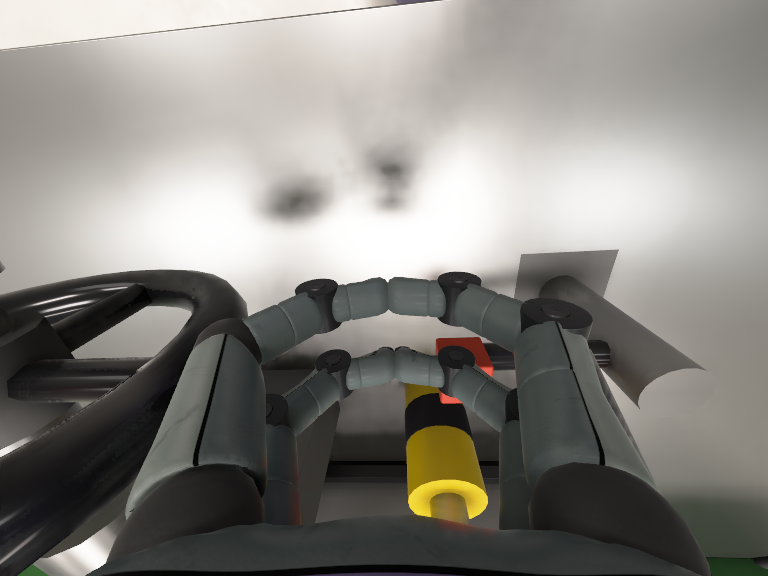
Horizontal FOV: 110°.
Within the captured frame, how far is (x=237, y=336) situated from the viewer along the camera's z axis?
77 millimetres

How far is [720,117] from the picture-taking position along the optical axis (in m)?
0.223

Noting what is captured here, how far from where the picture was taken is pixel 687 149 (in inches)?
9.19

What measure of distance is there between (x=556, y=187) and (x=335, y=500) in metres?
0.489

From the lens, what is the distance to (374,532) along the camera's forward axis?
3.1 cm

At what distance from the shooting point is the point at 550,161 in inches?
9.53

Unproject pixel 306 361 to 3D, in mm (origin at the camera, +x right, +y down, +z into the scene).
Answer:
(-103, 97, 359)

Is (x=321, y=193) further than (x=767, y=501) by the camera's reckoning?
No

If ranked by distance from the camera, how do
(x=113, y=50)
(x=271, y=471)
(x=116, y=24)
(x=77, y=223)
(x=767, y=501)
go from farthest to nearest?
(x=116, y=24), (x=767, y=501), (x=77, y=223), (x=113, y=50), (x=271, y=471)

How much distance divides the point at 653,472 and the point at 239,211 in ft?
2.296

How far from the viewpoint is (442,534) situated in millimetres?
31

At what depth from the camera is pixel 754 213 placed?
254 millimetres

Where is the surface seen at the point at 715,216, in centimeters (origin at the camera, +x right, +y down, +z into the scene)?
(31.4, -6.8, 25.7)

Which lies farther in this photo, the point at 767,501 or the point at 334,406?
the point at 767,501

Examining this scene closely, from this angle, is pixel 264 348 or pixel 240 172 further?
pixel 240 172

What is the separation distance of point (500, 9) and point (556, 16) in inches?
1.64

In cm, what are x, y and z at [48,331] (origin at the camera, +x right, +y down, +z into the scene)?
(-14.2, 1.8, 11.5)

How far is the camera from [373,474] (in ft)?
1.305

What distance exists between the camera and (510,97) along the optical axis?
223mm

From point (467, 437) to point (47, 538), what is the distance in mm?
277

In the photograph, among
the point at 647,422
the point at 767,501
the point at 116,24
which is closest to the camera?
the point at 647,422

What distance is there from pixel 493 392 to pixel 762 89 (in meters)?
0.342

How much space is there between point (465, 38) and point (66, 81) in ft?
1.097
